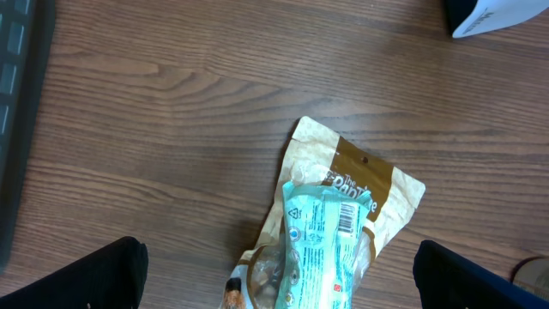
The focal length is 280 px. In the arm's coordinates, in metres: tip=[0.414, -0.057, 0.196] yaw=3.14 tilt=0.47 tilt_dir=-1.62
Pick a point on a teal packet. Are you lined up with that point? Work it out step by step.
Teal packet: at (322, 240)
Spot straight below the gripper: (271, 189)
Gap right in the picture: about 0.044 m
Gap up in the picture: about -0.037 m
Picture right, in the arm's axes = (cos(yaw), sin(yaw)) = (cos(3.14), sin(3.14)) = (-1.000, 0.002)
Picture up, in the arm's axes = (-sin(yaw), cos(yaw)) = (-0.002, -1.000)
Move = gap right * picture right + gap up * picture up = 0.044 * (-1.000, 0.002) + (-0.037) * (-0.002, -1.000) = (-0.044, 0.037) m
Goal = tip + move = (0.414, -0.057) + (-0.044, 0.037) = (0.370, -0.020) m
Length of the move = sqrt((-0.044)^2 + 0.037^2) = 0.057 m
Lined up (within 0.02 m)? 0.057 >= 0.02, so no
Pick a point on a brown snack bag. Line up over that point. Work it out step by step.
Brown snack bag: at (369, 175)
Spot straight below the gripper: (271, 189)
Gap right in the picture: about 0.096 m
Gap up in the picture: about 0.017 m
Picture right, in the arm's axes = (cos(yaw), sin(yaw)) = (cos(3.14), sin(3.14)) = (-1.000, 0.002)
Picture up, in the arm's axes = (-sin(yaw), cos(yaw)) = (-0.002, -1.000)
Move = gap right * picture right + gap up * picture up = 0.096 * (-1.000, 0.002) + 0.017 * (-0.002, -1.000) = (-0.096, -0.017) m
Goal = tip + move = (0.414, -0.057) + (-0.096, -0.017) = (0.318, -0.074) m
Length of the move = sqrt((-0.096)^2 + (-0.017)^2) = 0.097 m
Lined up before the move (within 0.02 m)? 0.097 >= 0.02, so no
